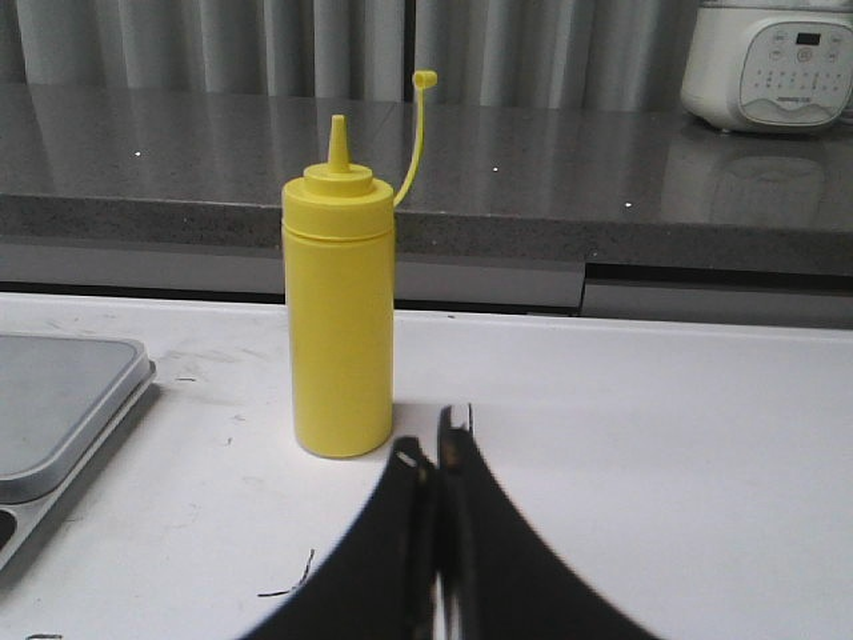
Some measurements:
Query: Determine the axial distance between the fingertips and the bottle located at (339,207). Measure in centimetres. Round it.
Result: 23 cm
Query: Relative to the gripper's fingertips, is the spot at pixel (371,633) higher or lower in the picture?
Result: lower
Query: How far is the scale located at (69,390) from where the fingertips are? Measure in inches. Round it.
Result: 14 in
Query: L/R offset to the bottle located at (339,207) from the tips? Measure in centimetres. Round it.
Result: 5 cm to the left
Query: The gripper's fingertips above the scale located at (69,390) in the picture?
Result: no
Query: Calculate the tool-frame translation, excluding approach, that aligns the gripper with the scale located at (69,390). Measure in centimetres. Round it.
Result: 22 cm to the left / 12 cm down
